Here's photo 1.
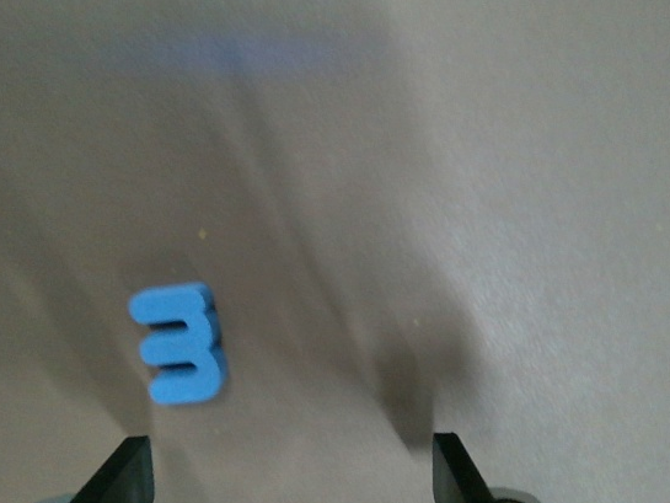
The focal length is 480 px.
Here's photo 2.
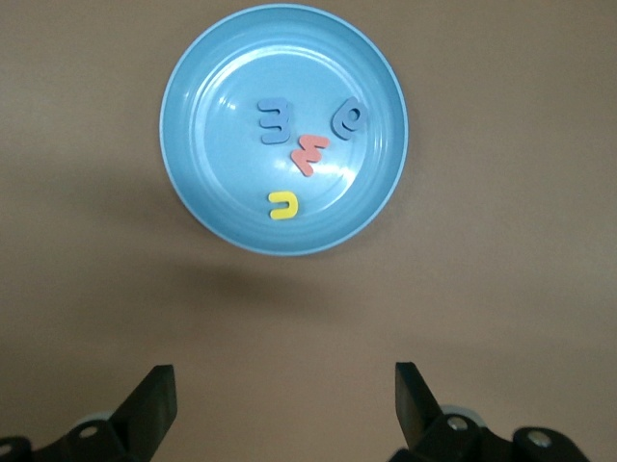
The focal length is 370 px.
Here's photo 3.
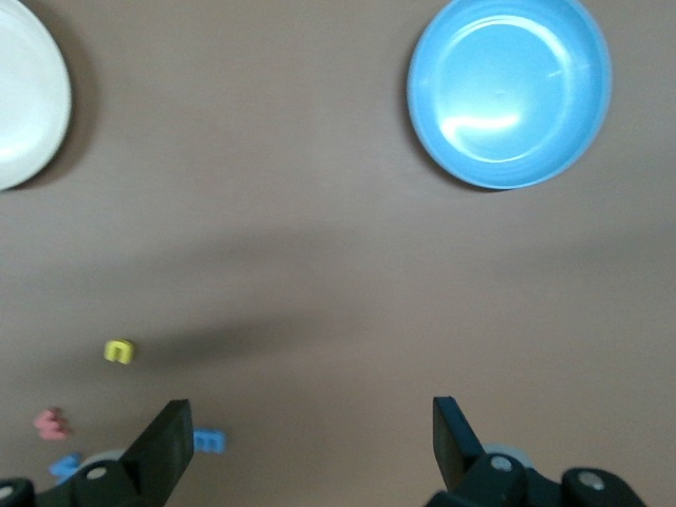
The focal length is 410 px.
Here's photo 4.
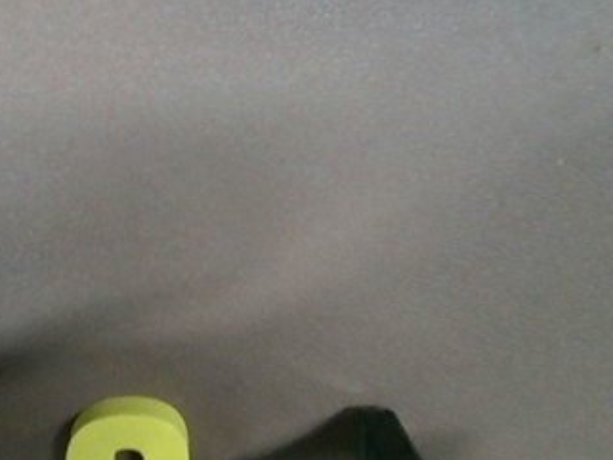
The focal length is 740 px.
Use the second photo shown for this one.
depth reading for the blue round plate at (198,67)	29.3 centimetres
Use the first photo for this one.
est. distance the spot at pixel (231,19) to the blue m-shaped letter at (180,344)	9.6 centimetres
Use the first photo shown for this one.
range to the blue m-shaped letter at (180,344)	14.4 centimetres
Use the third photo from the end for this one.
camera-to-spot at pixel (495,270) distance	34.4 centimetres
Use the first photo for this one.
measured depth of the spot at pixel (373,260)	14.5 centimetres
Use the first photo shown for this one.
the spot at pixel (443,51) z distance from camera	13.3 centimetres
